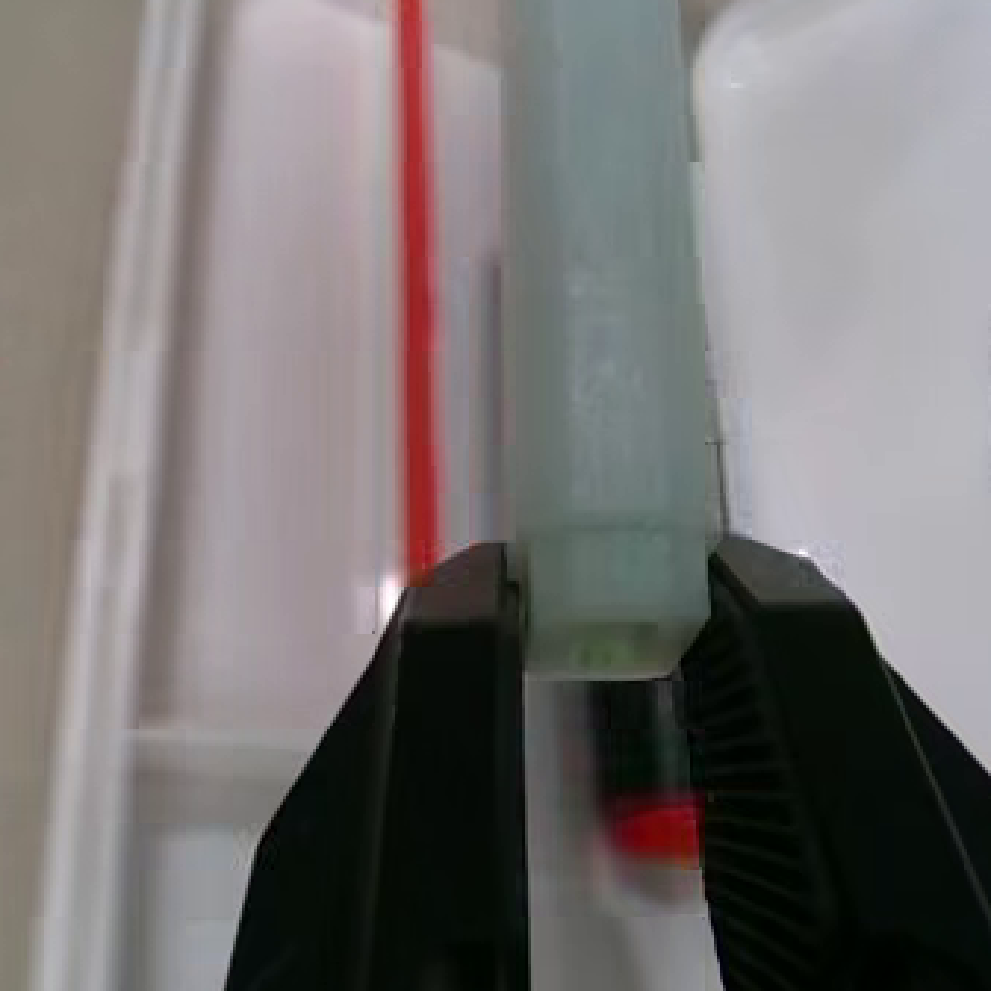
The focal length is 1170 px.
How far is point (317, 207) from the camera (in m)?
0.178
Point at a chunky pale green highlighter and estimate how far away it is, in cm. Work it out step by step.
Location: (603, 287)
Edges: (505, 234), (694, 229)
Apparent span = sqrt((694 - 505)^2 + (234 - 229)^2) = 189 px
Actual span: about 1.5 cm
Depth = focal length * actual span / apparent span = 1170 * 1.5 / 189 = 9.3 cm
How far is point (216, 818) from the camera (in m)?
0.133
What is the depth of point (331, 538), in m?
0.156
